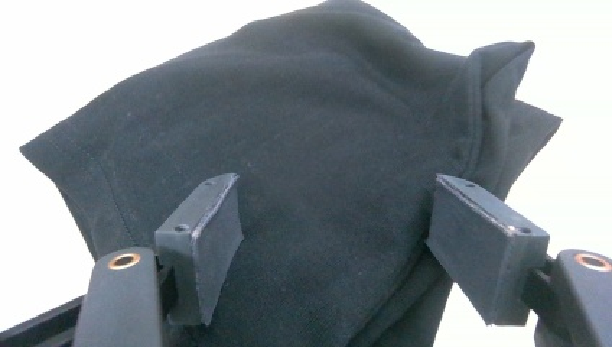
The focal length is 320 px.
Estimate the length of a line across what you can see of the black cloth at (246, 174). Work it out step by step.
Physical span ≈ 20.2 cm
Edge pixels: (50, 176), (519, 172)
Span in pixels = √((519 − 50)² + (176 − 172)²) = 469 px
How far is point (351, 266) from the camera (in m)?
0.105
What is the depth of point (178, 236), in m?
0.068
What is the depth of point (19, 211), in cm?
15.1
